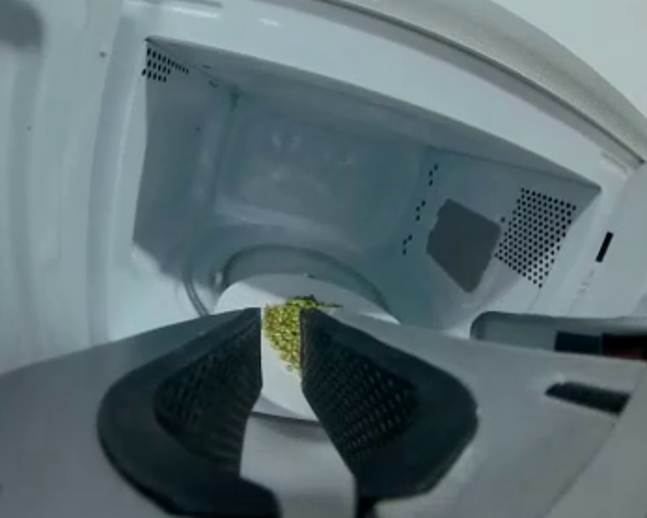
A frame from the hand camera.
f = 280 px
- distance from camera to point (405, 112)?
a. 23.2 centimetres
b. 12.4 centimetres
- b
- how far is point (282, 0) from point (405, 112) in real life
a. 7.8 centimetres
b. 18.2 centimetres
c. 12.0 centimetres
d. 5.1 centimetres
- a
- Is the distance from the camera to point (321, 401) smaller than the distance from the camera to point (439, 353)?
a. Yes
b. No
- b
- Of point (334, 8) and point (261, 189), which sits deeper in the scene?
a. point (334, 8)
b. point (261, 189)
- b
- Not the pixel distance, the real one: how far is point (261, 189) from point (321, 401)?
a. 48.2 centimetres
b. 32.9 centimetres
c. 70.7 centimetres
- b
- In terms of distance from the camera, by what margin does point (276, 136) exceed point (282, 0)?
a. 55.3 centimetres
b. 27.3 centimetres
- b
